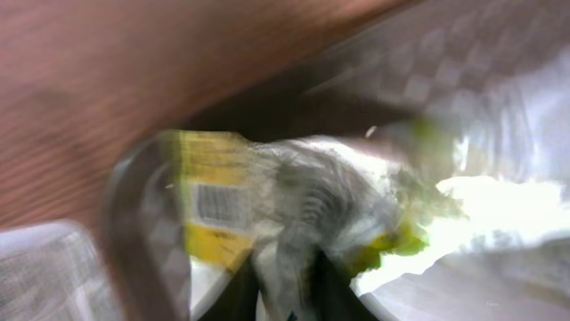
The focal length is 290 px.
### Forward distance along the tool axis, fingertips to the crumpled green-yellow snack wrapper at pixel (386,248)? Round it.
0.02 m

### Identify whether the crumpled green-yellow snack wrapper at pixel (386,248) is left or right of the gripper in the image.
right

